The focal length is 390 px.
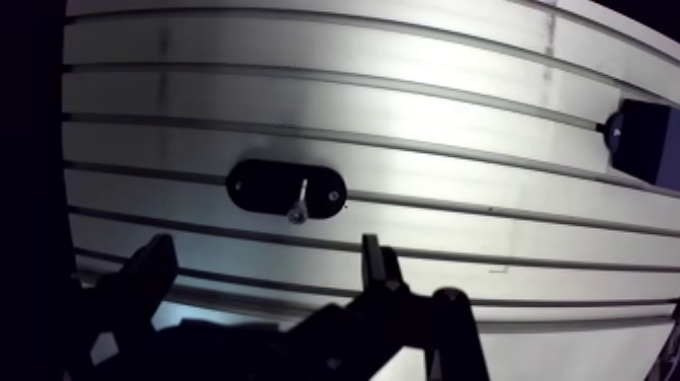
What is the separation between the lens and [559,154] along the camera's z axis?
0.326 meters

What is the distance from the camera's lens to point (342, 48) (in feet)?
0.990

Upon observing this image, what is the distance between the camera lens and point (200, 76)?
1.015 feet

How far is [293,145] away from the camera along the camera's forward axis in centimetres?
32.8

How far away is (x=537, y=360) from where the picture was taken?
389 mm

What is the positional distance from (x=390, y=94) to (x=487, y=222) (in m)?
0.150

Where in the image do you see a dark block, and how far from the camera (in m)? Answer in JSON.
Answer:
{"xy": [643, 142], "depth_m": 0.278}

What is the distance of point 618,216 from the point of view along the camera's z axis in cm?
34.4

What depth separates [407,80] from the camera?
0.309 metres

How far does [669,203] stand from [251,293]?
49.6 cm

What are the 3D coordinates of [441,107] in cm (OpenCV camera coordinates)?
(9.0, -7.9, 31.6)

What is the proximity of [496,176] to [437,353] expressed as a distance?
0.274m

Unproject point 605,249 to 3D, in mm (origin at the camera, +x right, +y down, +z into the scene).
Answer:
(303, 55, 357)

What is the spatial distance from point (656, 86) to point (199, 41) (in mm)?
463

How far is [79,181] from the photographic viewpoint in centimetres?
33.9

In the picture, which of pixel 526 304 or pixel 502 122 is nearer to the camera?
pixel 502 122

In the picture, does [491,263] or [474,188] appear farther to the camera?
[491,263]

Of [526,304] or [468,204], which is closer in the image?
[468,204]
